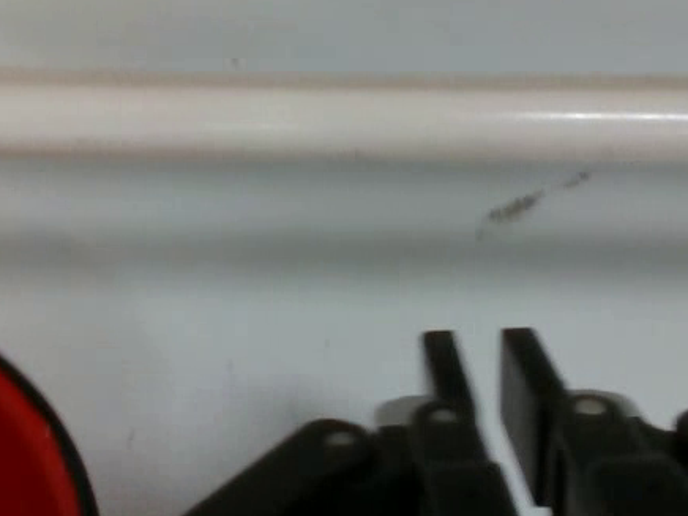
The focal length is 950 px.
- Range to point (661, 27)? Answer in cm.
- Approx. 29.6 cm
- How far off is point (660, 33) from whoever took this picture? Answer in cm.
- Approx. 29.6 cm
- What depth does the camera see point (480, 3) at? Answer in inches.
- Approx. 11.8 in
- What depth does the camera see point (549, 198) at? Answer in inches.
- Approx. 10.6 in
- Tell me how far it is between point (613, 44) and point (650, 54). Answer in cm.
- Approx. 1.1 cm
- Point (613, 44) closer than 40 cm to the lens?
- Yes
